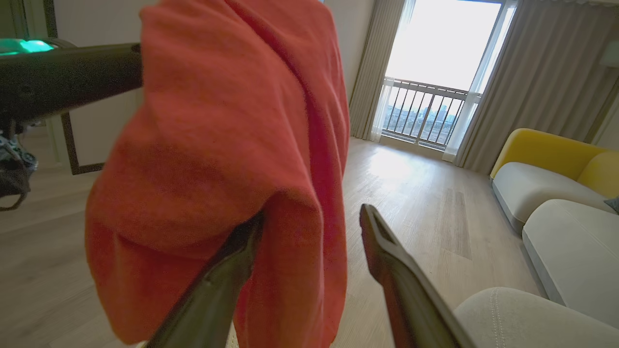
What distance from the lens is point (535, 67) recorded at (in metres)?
2.612

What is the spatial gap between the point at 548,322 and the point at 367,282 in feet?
1.805

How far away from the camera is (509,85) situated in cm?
275.1

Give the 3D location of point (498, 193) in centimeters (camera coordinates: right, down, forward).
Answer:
(159.1, 16.4, 198.0)

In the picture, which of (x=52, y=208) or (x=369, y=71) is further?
(x=369, y=71)

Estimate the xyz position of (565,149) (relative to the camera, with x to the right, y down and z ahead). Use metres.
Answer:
(2.169, -0.212, 1.949)

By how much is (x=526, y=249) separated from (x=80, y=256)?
2.006 m

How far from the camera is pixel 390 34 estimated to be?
308.3 centimetres

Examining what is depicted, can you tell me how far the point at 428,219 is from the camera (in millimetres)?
1440

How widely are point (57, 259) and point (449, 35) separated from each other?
13.027ft

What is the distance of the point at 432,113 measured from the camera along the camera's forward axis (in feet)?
10.724

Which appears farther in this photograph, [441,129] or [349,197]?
[441,129]

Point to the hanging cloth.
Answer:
[231, 120]

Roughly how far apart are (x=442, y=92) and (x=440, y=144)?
0.693 meters

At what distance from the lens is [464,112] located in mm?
3063

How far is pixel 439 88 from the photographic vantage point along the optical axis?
3159 millimetres

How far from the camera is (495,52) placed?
2788 mm

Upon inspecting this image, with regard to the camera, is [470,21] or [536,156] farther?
[470,21]

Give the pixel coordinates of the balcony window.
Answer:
(435, 63)
